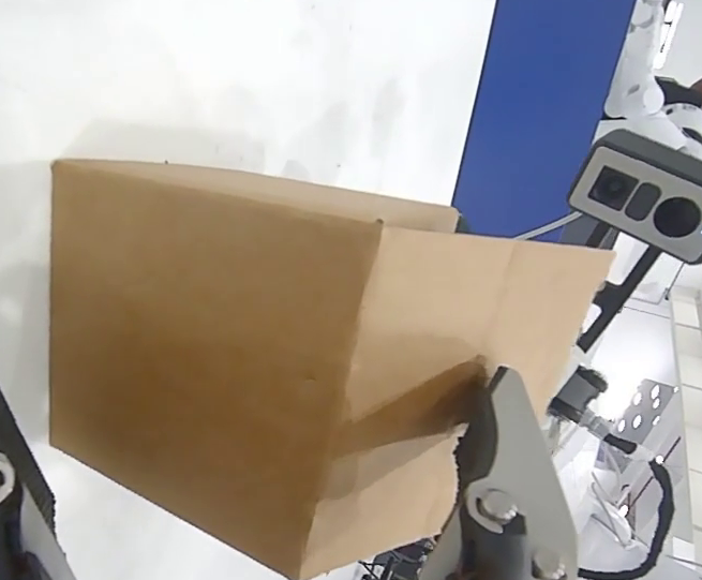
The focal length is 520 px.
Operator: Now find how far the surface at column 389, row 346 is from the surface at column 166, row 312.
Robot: around 1.8 inches
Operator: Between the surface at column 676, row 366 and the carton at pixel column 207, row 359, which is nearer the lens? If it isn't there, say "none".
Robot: the carton at pixel column 207, row 359
